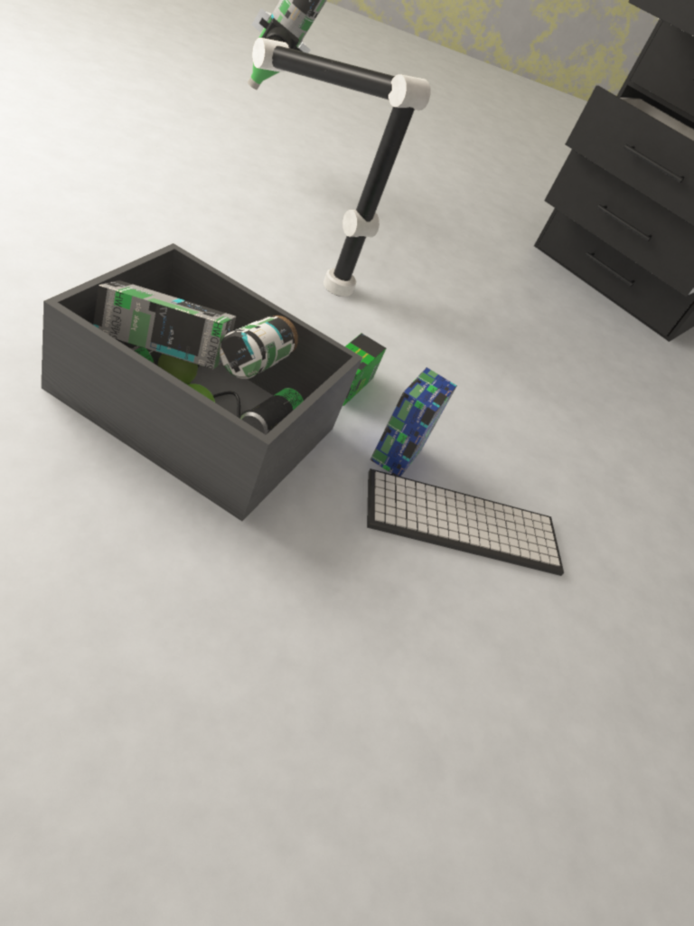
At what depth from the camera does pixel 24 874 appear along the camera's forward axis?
26.99 inches

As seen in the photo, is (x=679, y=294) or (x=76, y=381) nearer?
(x=76, y=381)

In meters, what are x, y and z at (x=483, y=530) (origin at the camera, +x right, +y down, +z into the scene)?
(0.237, 0.117, 1.214)

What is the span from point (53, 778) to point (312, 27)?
3373mm

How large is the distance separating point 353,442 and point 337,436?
0.03m

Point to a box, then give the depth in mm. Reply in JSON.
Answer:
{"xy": [162, 323], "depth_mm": 1075}

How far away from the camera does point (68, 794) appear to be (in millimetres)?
746

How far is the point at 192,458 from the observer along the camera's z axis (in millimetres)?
1053

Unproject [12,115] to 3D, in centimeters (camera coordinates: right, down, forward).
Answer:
(-82.7, -85.9, 173.2)

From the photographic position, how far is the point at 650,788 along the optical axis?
3.218 feet

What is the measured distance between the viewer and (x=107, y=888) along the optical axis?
27.54 inches

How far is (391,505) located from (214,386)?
0.39m

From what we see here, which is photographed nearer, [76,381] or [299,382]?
[76,381]

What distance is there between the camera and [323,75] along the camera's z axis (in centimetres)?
142.0

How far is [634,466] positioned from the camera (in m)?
1.53

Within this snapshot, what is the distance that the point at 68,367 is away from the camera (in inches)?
42.36

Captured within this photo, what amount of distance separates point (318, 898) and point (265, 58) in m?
1.50

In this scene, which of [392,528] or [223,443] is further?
[392,528]

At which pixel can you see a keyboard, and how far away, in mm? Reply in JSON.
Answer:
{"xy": [462, 522], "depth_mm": 1209}
